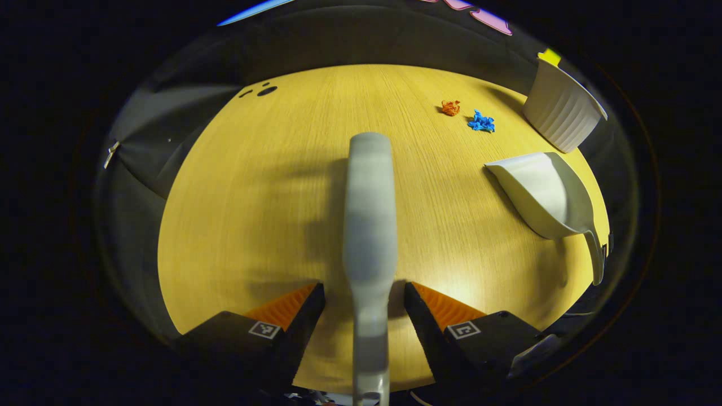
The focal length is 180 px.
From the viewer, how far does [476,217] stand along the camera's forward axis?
166mm

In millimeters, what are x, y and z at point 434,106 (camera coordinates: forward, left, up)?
(244, -126, 193)

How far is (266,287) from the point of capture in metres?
0.14

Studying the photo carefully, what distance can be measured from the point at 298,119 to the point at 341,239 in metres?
0.21

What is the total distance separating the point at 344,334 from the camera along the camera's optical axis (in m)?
0.12

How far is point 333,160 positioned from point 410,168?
89 millimetres

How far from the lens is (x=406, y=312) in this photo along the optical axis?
132mm

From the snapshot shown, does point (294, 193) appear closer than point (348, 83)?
Yes

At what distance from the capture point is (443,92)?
267 millimetres

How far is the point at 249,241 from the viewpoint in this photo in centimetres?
16.3

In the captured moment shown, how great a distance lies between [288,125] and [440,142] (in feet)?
0.73

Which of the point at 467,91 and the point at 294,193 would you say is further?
the point at 467,91

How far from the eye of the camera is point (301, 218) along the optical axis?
0.17m

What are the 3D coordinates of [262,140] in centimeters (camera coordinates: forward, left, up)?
(22.4, 14.5, 11.1)

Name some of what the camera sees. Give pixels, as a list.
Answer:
- broom (369,225)

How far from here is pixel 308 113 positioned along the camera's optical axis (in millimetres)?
243

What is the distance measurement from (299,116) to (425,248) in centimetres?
27.2

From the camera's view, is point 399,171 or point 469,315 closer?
point 469,315
